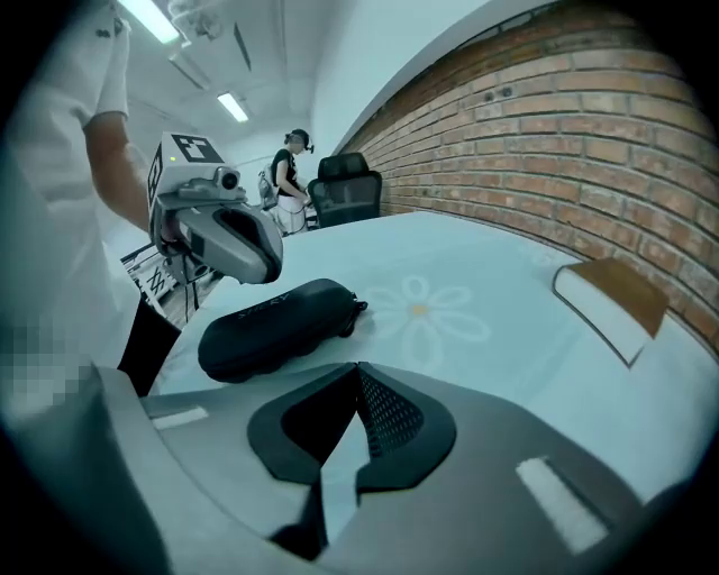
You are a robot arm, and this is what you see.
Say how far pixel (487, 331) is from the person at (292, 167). Approximately 162.9 centimetres.
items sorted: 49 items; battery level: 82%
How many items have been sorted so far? So far, 49 items have been sorted.
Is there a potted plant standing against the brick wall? No, there is no potted plant against the brick wall.
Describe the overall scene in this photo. A fisheye view from a gripper looks across a pale table with a black zippered case and a brown and white object on it. Someone on the left holds another gripper device fitted with a camera and black-and-white markers. In the background, a person in a dark top stands near a black office chair, with a brick wall on the right.
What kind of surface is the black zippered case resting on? A pale table with a flower design
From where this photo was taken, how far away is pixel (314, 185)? It's 102.7 centimetres away.
